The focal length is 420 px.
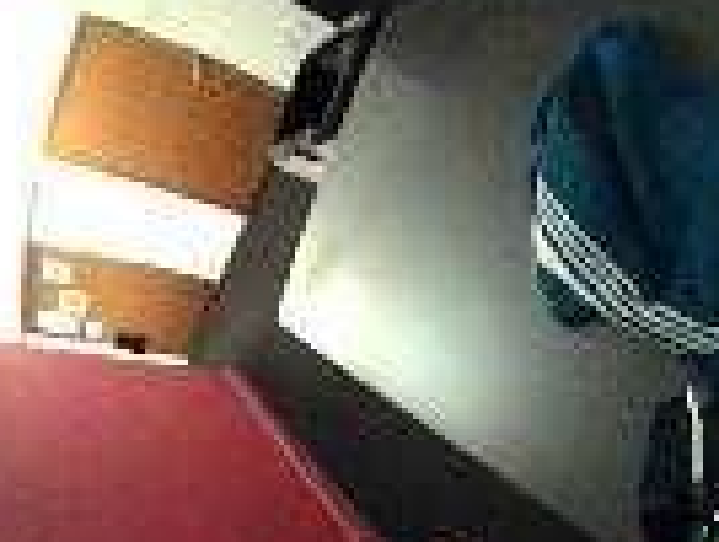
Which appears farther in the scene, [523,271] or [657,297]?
[523,271]

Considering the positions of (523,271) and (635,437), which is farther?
(523,271)

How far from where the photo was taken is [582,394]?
29.2 cm

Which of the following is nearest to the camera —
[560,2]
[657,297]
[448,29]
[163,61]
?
[657,297]

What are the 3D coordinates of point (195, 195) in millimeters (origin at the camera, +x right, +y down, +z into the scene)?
(-1702, -823, 4336)

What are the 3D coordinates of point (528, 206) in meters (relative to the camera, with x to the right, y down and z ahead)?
(0.162, -0.068, 0.391)

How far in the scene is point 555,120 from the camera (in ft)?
0.95

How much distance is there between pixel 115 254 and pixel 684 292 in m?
5.11

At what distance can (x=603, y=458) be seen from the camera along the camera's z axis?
260mm

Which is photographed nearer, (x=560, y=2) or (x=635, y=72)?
(x=635, y=72)

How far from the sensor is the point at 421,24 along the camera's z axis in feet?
2.22

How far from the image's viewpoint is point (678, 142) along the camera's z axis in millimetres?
240

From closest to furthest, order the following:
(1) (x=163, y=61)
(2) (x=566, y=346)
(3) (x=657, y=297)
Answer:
(3) (x=657, y=297)
(2) (x=566, y=346)
(1) (x=163, y=61)

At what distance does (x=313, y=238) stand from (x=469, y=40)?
0.40 metres

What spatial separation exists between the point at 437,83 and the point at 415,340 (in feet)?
1.22

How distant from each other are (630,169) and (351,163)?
0.50 m

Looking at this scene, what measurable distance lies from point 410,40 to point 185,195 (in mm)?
4133

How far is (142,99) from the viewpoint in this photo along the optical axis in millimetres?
3624

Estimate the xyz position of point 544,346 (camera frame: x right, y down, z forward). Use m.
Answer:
(0.160, 0.061, 0.333)

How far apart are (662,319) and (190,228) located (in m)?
4.80

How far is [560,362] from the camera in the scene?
31.7 centimetres

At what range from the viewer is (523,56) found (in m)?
0.46

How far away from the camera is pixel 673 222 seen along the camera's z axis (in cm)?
23.6
